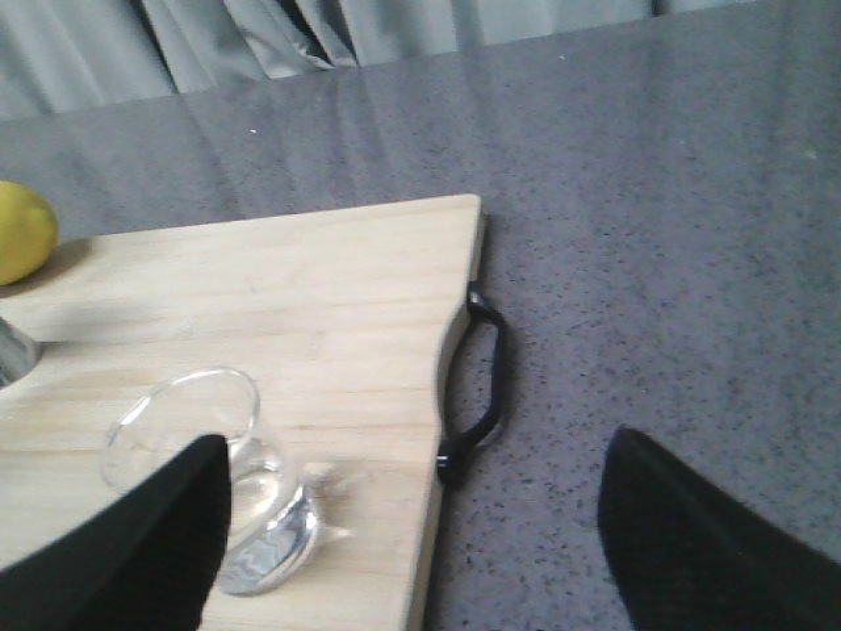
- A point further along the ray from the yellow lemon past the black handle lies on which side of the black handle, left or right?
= right
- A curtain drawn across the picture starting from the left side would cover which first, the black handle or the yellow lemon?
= the yellow lemon
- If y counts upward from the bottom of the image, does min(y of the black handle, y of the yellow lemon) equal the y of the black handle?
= yes
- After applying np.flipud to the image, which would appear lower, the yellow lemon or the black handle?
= the yellow lemon
